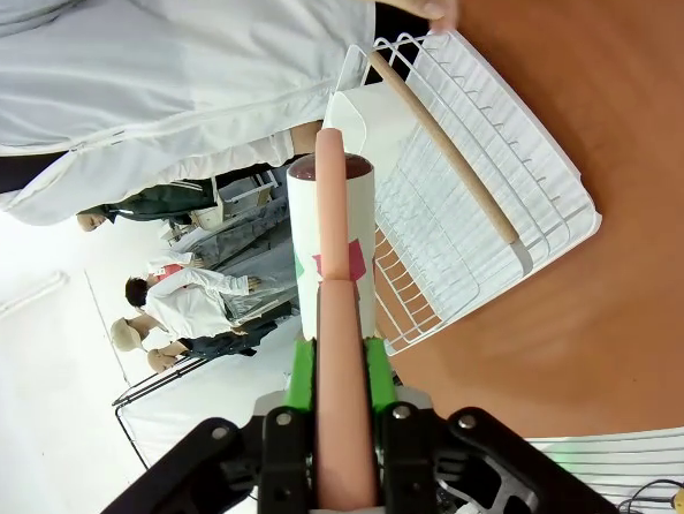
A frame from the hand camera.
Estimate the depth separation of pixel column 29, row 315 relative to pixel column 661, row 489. 346.9 cm farther.
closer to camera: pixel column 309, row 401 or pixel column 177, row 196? I'd say pixel column 309, row 401.
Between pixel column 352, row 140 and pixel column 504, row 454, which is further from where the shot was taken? Pixel column 352, row 140, it's more distant.
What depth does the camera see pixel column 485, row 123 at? Maybe 48.9 cm.
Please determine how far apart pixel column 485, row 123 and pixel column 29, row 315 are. Around 530.1 cm, point to point.
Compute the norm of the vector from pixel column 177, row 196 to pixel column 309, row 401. roughly 242.3 cm
